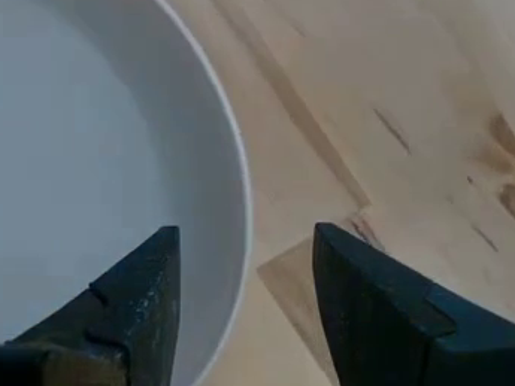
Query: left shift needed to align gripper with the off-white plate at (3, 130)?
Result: Yes.
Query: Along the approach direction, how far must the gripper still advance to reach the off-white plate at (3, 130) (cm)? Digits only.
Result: 7.5
